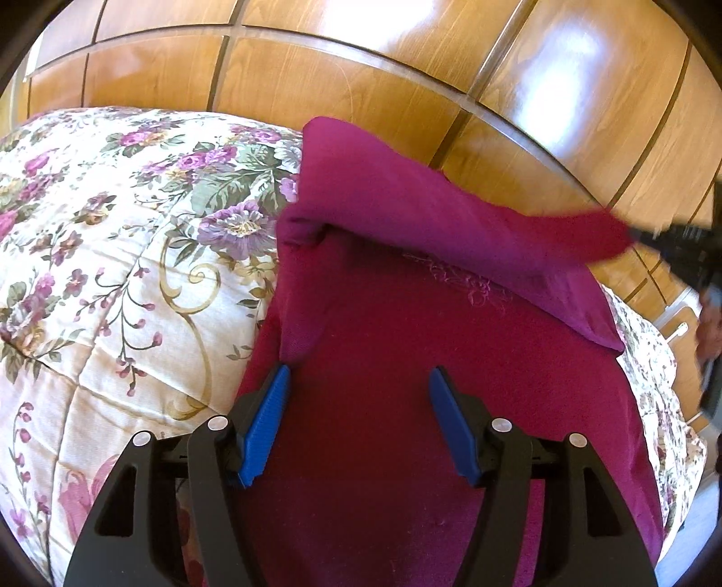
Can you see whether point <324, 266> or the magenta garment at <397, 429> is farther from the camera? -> The farther one is point <324, 266>.
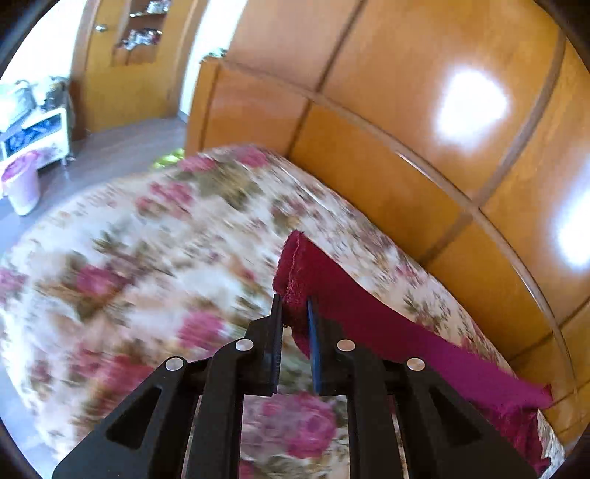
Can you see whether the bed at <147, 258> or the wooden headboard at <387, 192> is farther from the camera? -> The farther one is the wooden headboard.
